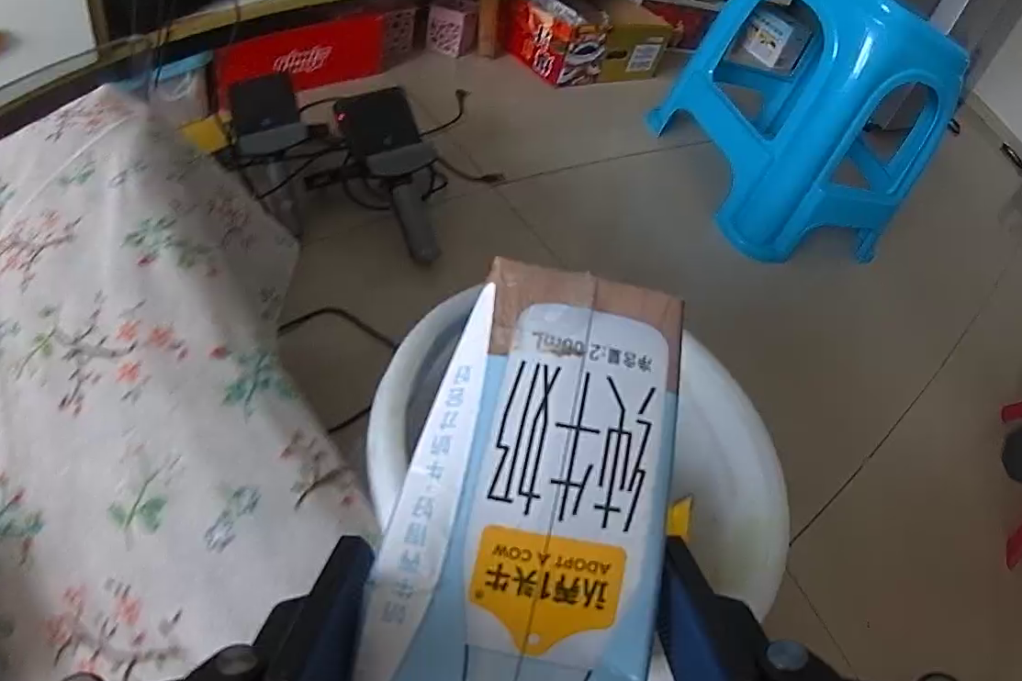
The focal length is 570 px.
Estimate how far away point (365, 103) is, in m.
0.57
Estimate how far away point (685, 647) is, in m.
0.09
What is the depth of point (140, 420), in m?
0.18
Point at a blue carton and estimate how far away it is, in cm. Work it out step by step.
Pixel: (516, 577)
Opposite edges: (389, 522), (659, 571)
Size in the image = sqrt((659 - 389)**2 + (571 - 522)**2) = 274 px
True size ~ 5.1 cm
Depth = focal length * true size / size in the image = 570 * 5.1 / 274 = 10.6 cm
